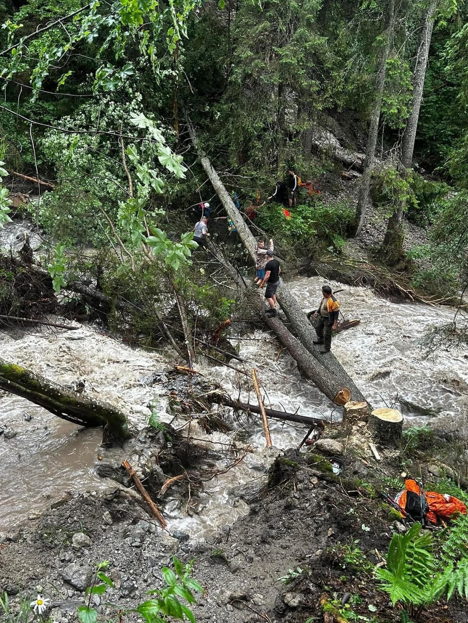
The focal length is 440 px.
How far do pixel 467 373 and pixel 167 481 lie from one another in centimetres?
731

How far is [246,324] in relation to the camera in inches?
445

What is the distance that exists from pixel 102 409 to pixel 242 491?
225cm

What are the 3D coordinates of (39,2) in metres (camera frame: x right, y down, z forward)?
(-6.17, -9.81, 13.70)

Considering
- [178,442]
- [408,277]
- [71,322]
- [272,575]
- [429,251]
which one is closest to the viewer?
[272,575]

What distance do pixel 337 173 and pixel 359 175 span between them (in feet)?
4.14

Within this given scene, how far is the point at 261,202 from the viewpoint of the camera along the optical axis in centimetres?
1466

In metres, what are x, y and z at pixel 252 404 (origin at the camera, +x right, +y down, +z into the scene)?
(0.34, 1.73, 8.18)

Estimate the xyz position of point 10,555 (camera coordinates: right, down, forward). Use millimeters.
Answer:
(-2159, 2365, 4281)

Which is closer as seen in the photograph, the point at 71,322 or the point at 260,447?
the point at 260,447

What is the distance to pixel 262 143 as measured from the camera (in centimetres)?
1395

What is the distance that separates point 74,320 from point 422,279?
9.79 m

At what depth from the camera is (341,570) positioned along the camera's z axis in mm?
3807

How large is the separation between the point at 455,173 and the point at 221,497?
7.05m

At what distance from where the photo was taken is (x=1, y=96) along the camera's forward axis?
14.2 m

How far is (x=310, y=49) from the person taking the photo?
12.9 meters

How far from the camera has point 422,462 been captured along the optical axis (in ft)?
20.4

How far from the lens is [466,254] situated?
8201 millimetres

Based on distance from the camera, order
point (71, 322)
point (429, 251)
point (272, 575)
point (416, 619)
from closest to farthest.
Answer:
point (416, 619), point (272, 575), point (429, 251), point (71, 322)

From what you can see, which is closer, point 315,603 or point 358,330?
point 315,603

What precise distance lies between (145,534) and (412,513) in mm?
2876

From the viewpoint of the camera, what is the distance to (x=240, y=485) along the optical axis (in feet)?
20.6

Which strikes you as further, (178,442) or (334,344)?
(334,344)
